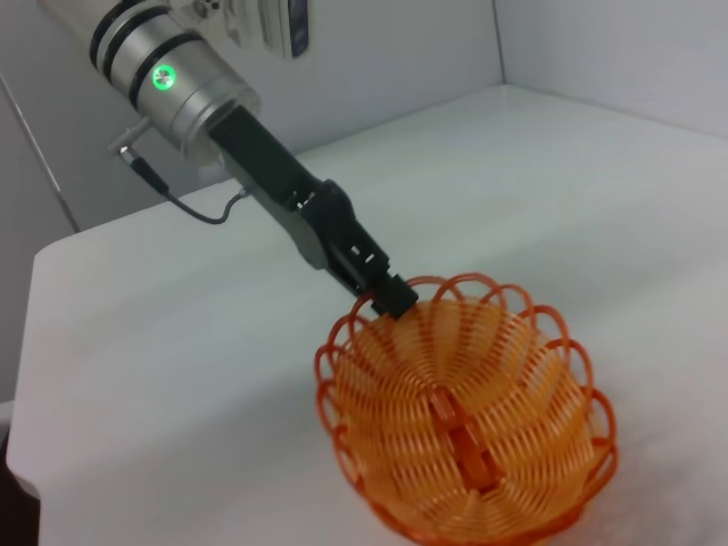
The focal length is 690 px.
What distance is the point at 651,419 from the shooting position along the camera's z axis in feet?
1.018

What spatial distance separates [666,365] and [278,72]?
0.552 meters

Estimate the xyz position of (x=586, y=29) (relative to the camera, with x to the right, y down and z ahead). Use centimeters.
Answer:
(20.4, -23.4, 66.2)

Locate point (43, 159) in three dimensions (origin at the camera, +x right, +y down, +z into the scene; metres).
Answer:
(-0.465, -0.163, 0.986)

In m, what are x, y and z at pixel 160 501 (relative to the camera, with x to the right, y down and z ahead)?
(-0.104, 0.112, 0.342)

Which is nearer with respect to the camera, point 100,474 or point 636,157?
point 100,474

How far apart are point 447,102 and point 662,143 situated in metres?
0.320

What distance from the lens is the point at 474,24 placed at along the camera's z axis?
2.652ft

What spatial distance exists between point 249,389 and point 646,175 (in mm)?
335

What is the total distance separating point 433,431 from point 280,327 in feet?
0.581

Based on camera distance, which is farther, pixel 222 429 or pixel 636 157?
pixel 636 157

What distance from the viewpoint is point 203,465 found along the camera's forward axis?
0.358 m

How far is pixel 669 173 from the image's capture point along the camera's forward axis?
51.9 cm

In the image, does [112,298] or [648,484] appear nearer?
[648,484]

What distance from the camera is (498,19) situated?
0.808 metres

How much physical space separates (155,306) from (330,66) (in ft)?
1.206

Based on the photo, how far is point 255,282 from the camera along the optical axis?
0.532m

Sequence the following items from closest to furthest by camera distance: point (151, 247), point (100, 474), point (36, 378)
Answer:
point (100, 474) < point (36, 378) < point (151, 247)

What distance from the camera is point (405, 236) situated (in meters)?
0.540

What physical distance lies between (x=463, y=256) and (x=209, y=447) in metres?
0.217

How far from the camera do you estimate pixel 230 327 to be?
18.95 inches

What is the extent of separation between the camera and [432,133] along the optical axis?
75.0 centimetres

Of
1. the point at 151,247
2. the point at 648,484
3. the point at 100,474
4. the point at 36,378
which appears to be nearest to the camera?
the point at 648,484
